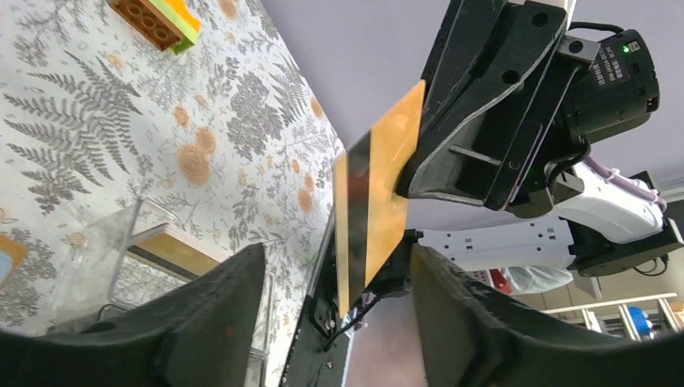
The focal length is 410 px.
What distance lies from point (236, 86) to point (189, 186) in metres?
0.190

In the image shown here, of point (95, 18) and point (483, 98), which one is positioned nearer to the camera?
point (483, 98)

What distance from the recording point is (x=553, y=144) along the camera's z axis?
0.303 meters

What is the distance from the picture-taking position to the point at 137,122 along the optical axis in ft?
1.276

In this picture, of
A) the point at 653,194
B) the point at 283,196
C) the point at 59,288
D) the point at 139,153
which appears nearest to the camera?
the point at 59,288

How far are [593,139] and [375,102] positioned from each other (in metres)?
0.515

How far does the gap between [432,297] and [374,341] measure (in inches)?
25.03

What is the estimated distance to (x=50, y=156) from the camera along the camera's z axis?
30.7cm

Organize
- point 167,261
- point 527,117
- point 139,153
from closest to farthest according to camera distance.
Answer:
1. point 527,117
2. point 167,261
3. point 139,153

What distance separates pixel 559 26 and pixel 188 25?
38.7 centimetres

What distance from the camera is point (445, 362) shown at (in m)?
0.097

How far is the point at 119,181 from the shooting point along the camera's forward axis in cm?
35.3

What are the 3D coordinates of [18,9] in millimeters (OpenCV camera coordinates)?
(-253, -143, 319)

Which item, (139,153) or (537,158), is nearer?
(537,158)

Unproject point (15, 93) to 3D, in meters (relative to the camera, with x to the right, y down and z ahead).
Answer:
(-0.240, -0.073, 0.299)

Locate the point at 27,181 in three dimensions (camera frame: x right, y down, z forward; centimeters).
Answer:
(-22.4, -0.9, 28.8)

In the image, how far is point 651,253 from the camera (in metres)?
0.455

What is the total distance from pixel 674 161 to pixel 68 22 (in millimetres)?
965

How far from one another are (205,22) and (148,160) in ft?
0.789

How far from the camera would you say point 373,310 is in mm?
730

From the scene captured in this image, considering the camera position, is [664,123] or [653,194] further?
[664,123]

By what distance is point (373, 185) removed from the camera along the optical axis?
0.155 m

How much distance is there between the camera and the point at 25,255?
0.895ft
